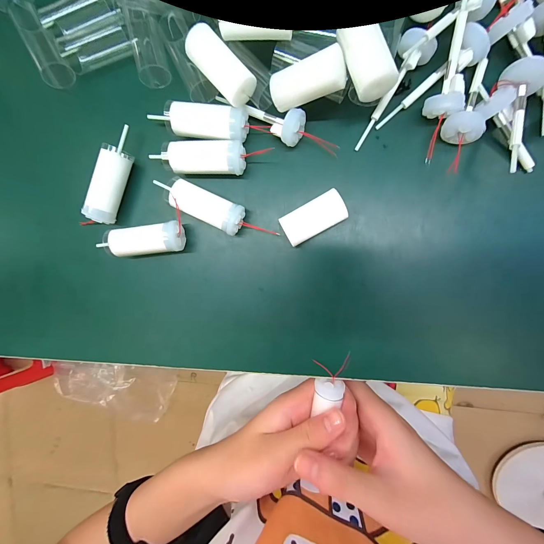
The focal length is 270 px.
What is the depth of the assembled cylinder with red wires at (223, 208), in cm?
18.2
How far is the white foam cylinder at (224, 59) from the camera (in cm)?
15.7
